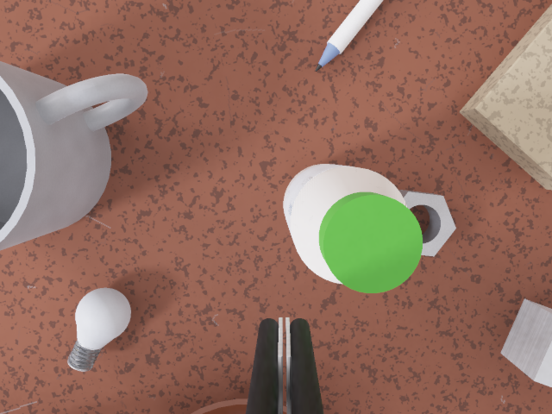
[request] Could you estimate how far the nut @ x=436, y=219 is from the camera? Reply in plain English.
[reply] It's 25.4 cm away.
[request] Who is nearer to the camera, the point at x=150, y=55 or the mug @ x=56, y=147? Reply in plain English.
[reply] That's the mug @ x=56, y=147.
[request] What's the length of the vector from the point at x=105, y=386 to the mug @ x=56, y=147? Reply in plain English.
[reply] roughly 15.0 cm
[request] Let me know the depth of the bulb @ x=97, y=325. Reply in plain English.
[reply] About 24.0 cm.
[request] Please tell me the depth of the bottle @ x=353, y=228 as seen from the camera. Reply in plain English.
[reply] Roughly 14.3 cm from the viewpoint.
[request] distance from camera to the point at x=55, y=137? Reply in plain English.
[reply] It's 19.1 cm away.
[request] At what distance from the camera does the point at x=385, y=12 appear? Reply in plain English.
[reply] Somewhere near 25.4 cm.
